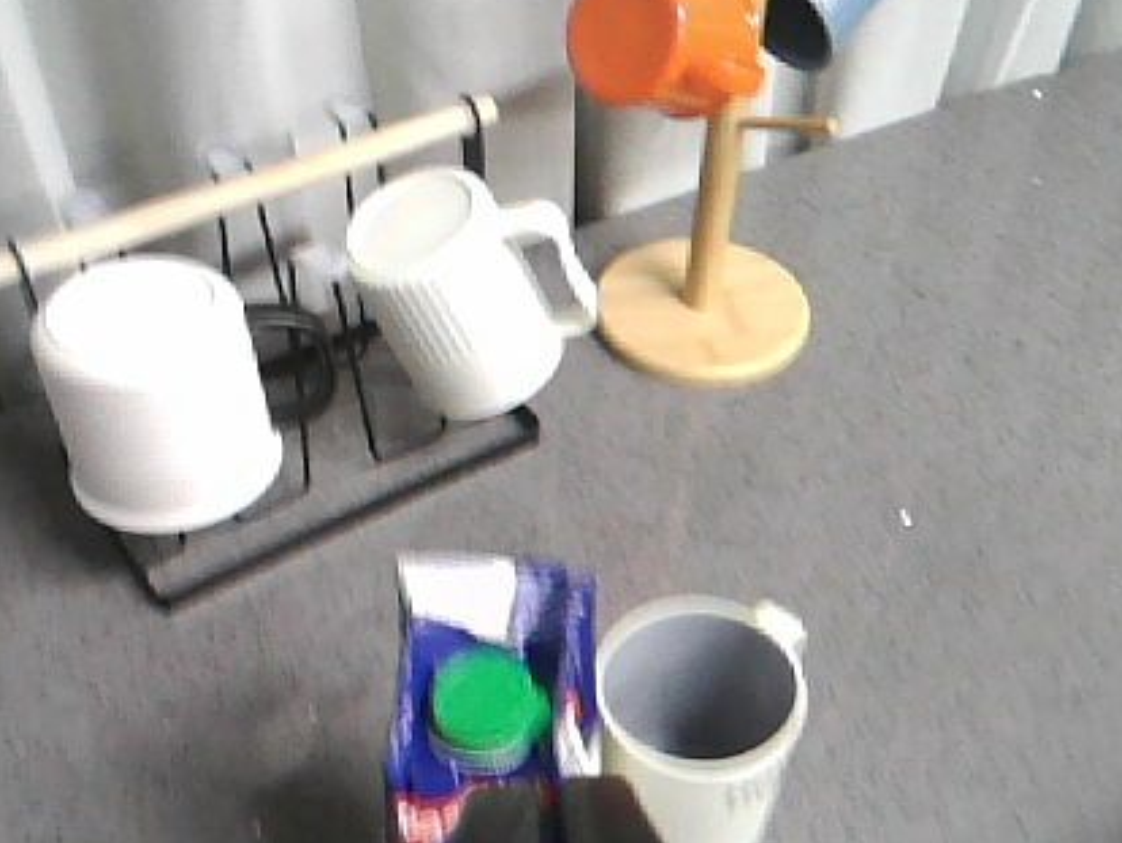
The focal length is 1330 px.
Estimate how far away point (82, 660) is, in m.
0.64
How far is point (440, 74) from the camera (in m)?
0.73
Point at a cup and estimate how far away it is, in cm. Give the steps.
Pixel: (448, 283)
Edges: (421, 172), (533, 395)
Size in the image = √((533 - 421)² + (395 - 172)²) = 250 px
True size ≈ 12.0 cm
Depth = focal length · true size / size in the image = 1330 · 12.0 / 250 = 63.8 cm
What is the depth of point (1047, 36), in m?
0.95
